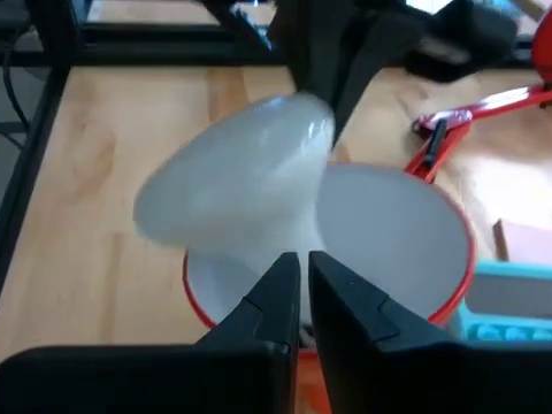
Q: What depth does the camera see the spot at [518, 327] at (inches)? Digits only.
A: 10.2
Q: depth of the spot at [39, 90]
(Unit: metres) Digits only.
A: 0.404
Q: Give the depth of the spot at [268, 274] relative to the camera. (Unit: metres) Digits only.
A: 0.089
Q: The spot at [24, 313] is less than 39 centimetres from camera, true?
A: yes
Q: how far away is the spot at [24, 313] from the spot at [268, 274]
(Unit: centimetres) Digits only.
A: 24.2
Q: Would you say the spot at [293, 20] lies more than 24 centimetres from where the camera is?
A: no
